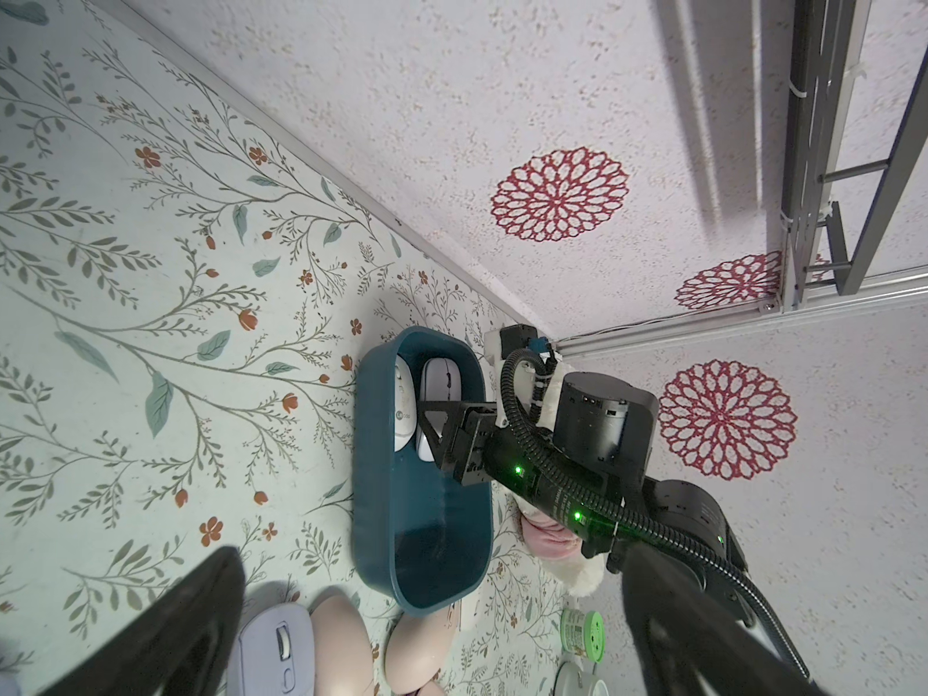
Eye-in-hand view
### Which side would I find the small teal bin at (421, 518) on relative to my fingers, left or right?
left

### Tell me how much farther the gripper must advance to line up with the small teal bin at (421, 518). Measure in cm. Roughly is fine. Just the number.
24

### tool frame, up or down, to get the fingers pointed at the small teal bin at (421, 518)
down

